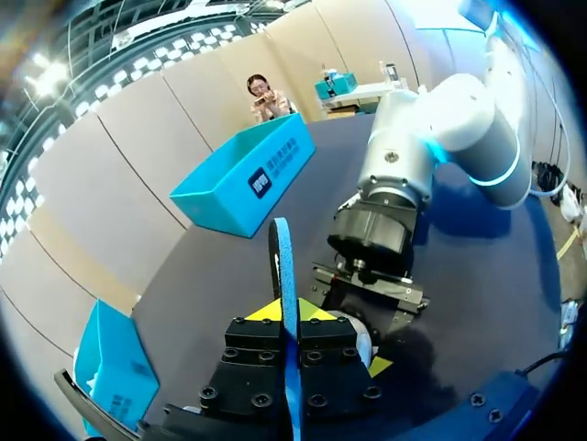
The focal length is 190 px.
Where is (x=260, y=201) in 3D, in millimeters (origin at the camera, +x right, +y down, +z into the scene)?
(-70, -53, 432)

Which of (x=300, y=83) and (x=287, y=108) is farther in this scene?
(x=300, y=83)

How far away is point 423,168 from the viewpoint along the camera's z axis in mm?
169

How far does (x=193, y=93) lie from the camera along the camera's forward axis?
152.9cm

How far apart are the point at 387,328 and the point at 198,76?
98.81 inches

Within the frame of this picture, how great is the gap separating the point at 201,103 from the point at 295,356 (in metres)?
2.30

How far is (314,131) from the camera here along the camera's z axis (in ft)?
2.38

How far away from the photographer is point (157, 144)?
1.34 meters

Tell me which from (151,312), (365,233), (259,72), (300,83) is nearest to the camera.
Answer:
(365,233)

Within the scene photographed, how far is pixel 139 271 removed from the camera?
128.5 centimetres

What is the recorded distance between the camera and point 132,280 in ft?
3.99

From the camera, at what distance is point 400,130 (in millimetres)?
183

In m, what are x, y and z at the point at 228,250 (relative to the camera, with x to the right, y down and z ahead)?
(-0.145, 0.058, 0.429)

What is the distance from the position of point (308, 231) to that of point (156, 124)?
1847mm

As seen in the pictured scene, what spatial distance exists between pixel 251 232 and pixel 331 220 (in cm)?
17.6

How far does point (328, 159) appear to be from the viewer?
515mm

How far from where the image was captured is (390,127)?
0.19 meters

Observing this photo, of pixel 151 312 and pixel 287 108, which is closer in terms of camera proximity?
pixel 151 312

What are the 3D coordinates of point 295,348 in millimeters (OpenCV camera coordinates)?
(2, 65, 88)

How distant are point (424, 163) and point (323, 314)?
0.619 feet

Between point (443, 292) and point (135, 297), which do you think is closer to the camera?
point (443, 292)

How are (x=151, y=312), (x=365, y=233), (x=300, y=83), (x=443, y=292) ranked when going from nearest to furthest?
(x=365, y=233), (x=443, y=292), (x=151, y=312), (x=300, y=83)

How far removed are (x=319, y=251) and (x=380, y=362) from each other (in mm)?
209
